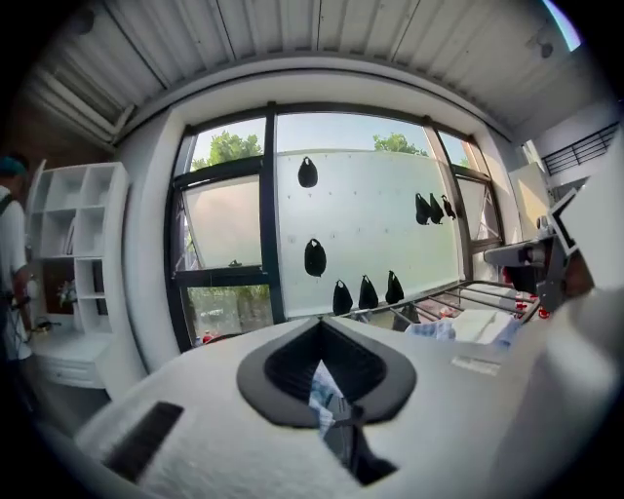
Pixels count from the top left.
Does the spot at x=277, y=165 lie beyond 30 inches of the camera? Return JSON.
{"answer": true}

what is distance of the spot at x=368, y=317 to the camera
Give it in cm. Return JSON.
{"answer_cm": 57.9}

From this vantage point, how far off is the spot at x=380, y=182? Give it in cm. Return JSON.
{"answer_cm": 107.3}

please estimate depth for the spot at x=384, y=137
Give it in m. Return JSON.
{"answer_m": 1.109}

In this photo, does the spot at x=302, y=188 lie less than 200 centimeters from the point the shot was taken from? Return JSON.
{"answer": true}

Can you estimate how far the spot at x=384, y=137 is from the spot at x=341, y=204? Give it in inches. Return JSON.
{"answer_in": 33.0}

